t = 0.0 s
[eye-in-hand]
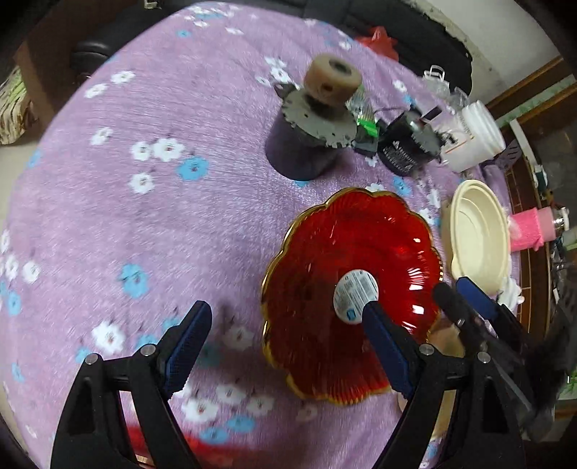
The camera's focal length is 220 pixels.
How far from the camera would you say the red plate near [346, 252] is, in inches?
6.5 inches
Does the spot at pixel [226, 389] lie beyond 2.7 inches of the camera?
yep
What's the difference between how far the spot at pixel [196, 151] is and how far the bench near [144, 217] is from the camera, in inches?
0.8 inches
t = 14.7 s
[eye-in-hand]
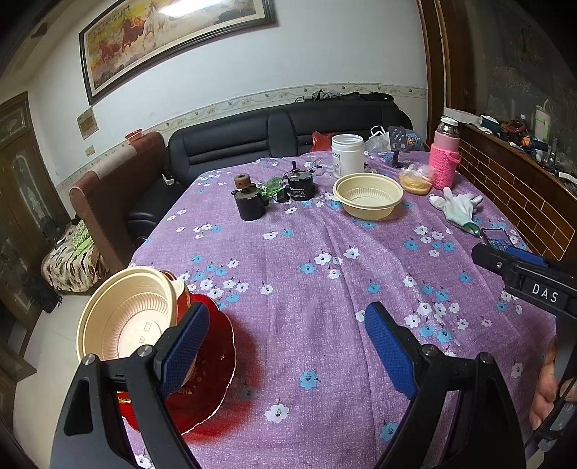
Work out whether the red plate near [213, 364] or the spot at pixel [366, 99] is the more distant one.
the spot at pixel [366, 99]
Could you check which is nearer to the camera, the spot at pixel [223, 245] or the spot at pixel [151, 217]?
the spot at pixel [223, 245]
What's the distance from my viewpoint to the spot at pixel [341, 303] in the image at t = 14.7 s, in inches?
11.4 inches
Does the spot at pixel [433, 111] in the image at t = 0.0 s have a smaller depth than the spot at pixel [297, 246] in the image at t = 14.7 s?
yep
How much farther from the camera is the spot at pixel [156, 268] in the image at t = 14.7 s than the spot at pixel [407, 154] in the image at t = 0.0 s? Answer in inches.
8.0 inches
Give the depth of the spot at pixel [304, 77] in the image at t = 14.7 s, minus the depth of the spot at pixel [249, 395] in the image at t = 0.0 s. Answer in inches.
47.6 inches
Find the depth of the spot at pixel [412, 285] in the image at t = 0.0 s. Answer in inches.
6.7 inches
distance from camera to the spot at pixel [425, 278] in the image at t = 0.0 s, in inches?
6.5 inches
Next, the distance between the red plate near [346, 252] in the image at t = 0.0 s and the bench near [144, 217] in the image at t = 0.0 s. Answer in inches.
6.0 inches
